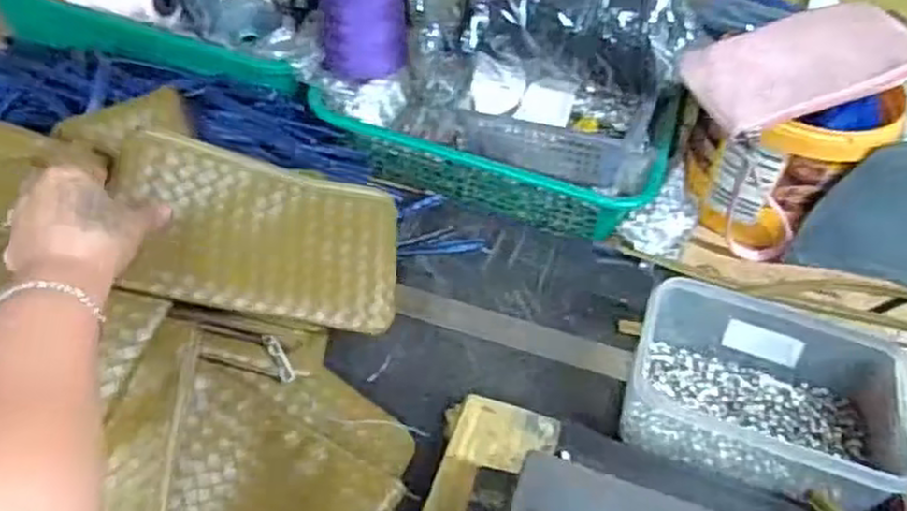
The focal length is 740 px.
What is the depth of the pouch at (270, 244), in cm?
51.4
